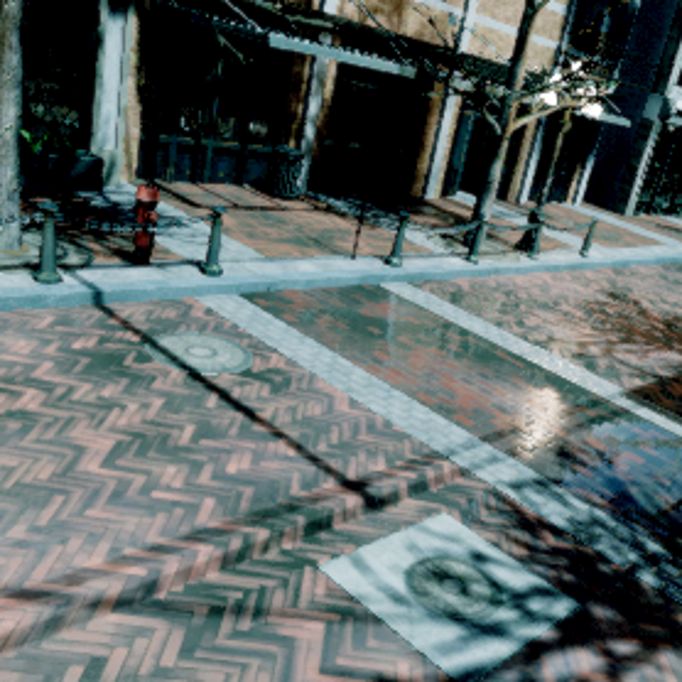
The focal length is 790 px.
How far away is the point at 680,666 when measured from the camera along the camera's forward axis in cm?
490

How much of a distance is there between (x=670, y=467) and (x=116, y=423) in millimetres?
5381

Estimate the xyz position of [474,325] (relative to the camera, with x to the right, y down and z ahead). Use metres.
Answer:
(1.95, -0.21, 11.01)

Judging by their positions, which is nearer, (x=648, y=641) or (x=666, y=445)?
(x=648, y=641)

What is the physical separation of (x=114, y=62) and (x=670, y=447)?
1003 centimetres

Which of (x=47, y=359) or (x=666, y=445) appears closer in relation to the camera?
(x=47, y=359)

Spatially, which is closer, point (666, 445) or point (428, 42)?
point (666, 445)

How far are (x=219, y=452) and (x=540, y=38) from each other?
16.9 metres

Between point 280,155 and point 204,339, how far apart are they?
7352 millimetres

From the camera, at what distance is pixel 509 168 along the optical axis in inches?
841

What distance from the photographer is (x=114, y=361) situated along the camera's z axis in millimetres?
7843

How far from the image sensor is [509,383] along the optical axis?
913 centimetres

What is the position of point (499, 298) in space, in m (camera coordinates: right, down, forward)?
(2.64, -0.69, 12.64)

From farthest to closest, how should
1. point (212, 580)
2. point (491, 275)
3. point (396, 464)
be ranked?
point (491, 275) → point (396, 464) → point (212, 580)

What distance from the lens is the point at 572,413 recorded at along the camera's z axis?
340 inches

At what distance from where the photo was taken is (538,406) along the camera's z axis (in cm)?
867

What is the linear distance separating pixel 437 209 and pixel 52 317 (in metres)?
11.3

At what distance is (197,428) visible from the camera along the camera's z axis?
6907mm

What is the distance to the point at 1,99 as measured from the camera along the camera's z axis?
9172 millimetres

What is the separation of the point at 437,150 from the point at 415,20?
9.71ft

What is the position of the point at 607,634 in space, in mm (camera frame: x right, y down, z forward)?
(1850, 2034, 5110)

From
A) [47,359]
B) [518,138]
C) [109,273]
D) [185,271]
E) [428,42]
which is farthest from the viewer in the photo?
[518,138]

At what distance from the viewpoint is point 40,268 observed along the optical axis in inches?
355
